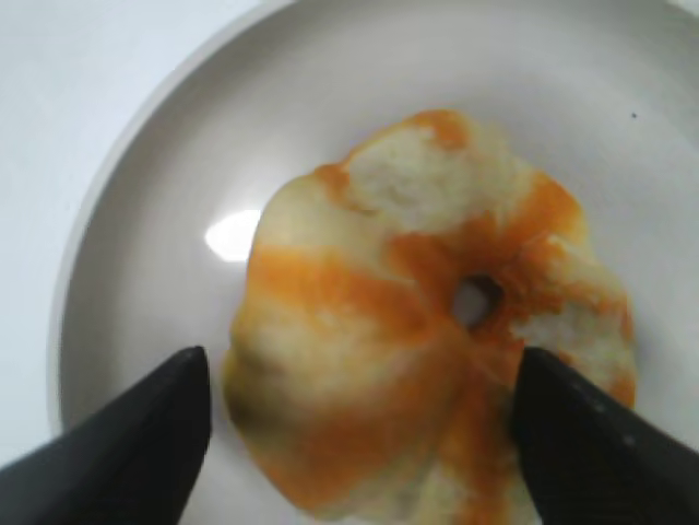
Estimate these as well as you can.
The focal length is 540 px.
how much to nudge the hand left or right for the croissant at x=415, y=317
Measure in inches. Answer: Approximately 0.5 inches right.
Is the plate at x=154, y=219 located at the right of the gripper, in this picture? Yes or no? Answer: no
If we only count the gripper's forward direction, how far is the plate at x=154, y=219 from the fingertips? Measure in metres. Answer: 0.037 metres ahead.
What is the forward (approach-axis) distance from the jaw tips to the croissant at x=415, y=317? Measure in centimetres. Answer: Roughly 0.7 centimetres.
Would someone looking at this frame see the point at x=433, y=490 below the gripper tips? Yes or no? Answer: Yes.
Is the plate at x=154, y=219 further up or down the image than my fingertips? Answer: In the image, the plate at x=154, y=219 appears further up.
